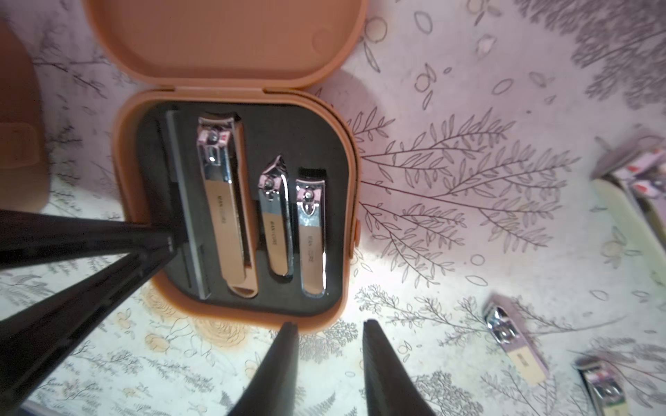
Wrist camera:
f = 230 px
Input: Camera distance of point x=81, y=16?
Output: 4.1 inches
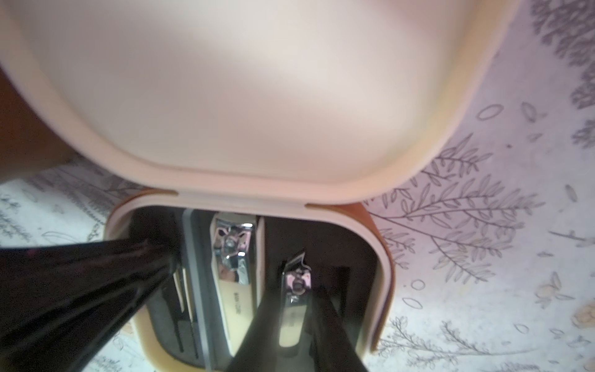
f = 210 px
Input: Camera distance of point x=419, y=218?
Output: 3.4 inches
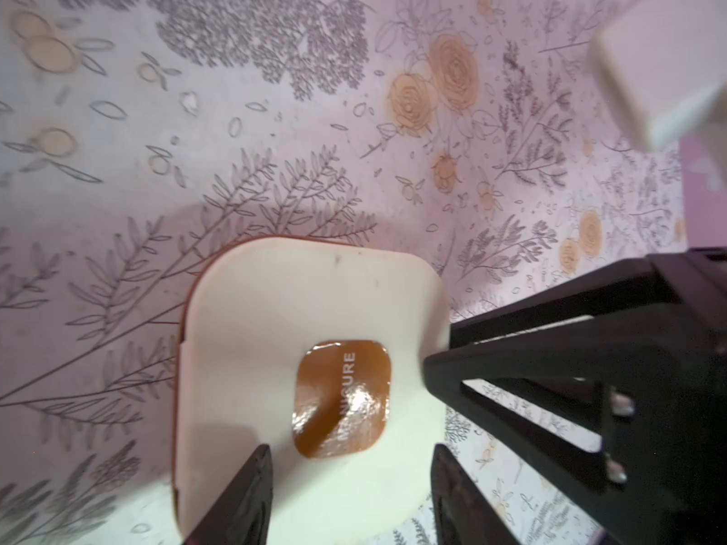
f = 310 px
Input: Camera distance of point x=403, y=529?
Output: 5.8 inches
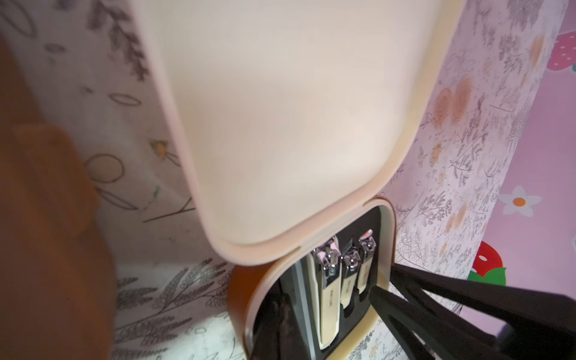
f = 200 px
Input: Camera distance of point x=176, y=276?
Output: 2.8 inches
